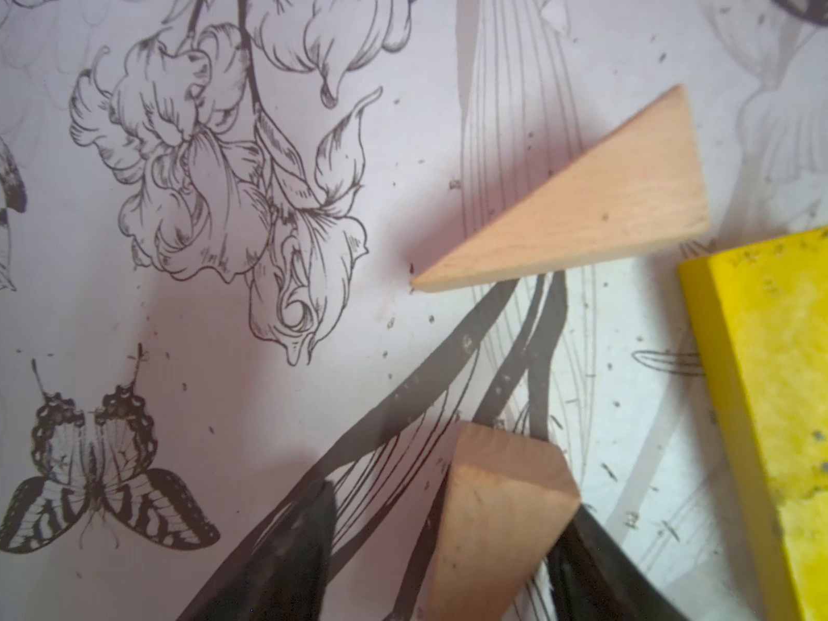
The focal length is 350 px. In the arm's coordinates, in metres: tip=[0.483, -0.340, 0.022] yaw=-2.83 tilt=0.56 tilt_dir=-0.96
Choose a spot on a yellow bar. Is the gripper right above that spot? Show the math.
Yellow bar: pixel (821, 430)
Spot straight below the gripper: (440, 502)
Error right in the image ≈ 0.085 m
Error up in the image ≈ 0.023 m
Image right, in the arm's axes = (cos(yaw), sin(yaw)) = (cos(-2.83), sin(-2.83)) = (-0.952, -0.307)
Image up, in the arm's axes = (-sin(yaw), cos(yaw)) = (0.307, -0.952)
Move = error right × image right + error up × image up = 0.085 × (-0.952, -0.307) + 0.023 × (0.307, -0.952) = (-0.074, -0.048) m
Target = tip + move = (0.483, -0.340) + (-0.074, -0.048) = (0.409, -0.388) m
Distance to move = √((-0.074)² + (-0.048)²) = 0.088 m
Lined up (within 0.02 m)? 0.088 ≥ 0.02, so no
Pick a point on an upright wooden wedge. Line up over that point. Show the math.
Upright wooden wedge: pixel (498, 512)
Spot straight below the gripper: (440, 502)
Error right in the image ≈ 0.016 m
Error up in the image ≈ 0.008 m (measured in the arm's xy plane; from this camera angle, the point appears below the landing spot)
Image right, in the arm's axes = (cos(yaw), sin(yaw)) = (cos(-2.83), sin(-2.83)) = (-0.952, -0.307)
Image up, in the arm's axes = (-sin(yaw), cos(yaw)) = (0.307, -0.952)
Move = error right × image right + error up × image up = 0.016 × (-0.952, -0.307) + 0.008 × (0.307, -0.952) = (-0.013, -0.013) m
Target = tip + move = (0.483, -0.340) + (-0.013, -0.013) = (0.470, -0.353) m
Distance to move = √((-0.013)² + (-0.013)²) = 0.018 m
Lined up to begin with (within 0.02 m)? 0.018 < 0.02, so yes
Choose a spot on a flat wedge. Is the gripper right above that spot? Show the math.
Flat wedge: pixel (593, 210)
Spot straight below the gripper: (440, 502)
Error right in the image ≈ 0.036 m
Error up in the image ≈ 0.066 m
Image right, in the arm's axes = (cos(yaw), sin(yaw)) = (cos(-2.83), sin(-2.83)) = (-0.952, -0.307)
Image up, in the arm's axes = (-sin(yaw), cos(yaw)) = (0.307, -0.952)
Move = error right × image right + error up × image up = 0.036 × (-0.952, -0.307) + 0.066 × (0.307, -0.952) = (-0.014, -0.074) m
Target = tip + move = (0.483, -0.340) + (-0.014, -0.074) = (0.469, -0.414) m
Distance to move = √((-0.014)² + (-0.074)²) = 0.075 m
Lined up (within 0.02 m)? 0.075 ≥ 0.02, so no
